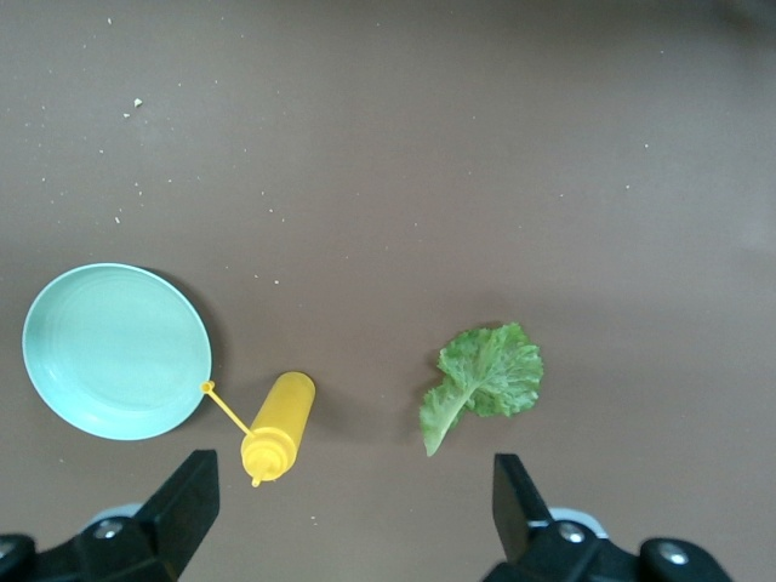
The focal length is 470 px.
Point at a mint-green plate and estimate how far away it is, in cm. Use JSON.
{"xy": [117, 346], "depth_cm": 51.6}
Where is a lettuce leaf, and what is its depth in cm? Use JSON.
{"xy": [491, 366], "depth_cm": 52.1}
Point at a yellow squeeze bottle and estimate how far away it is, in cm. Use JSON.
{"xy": [273, 437], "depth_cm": 39.3}
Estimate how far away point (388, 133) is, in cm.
48.4
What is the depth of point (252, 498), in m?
0.564
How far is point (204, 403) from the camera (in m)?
0.538
